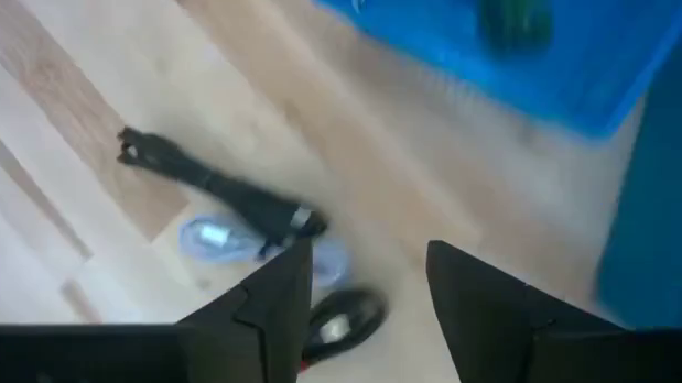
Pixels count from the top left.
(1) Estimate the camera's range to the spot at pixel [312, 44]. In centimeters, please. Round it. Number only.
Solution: 23
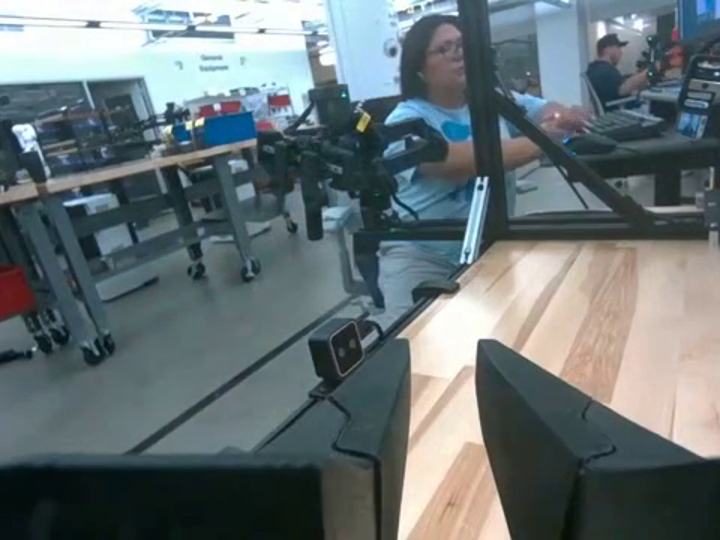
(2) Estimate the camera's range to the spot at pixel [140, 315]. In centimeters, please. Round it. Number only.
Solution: 322
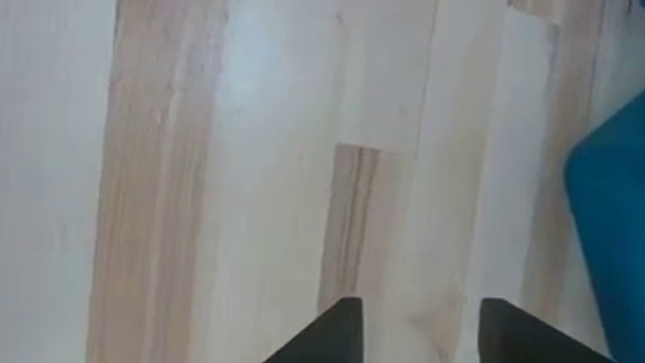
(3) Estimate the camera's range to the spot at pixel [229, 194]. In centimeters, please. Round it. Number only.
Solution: 22
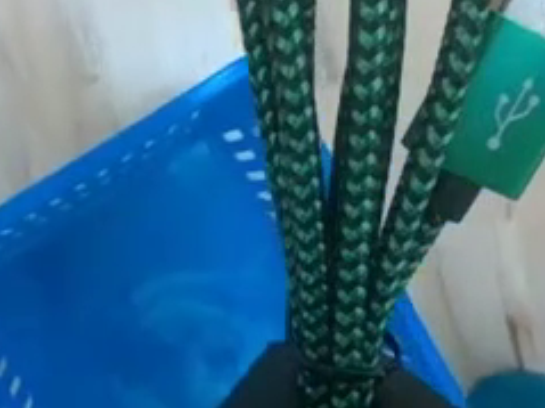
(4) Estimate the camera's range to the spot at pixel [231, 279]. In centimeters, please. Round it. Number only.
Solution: 24
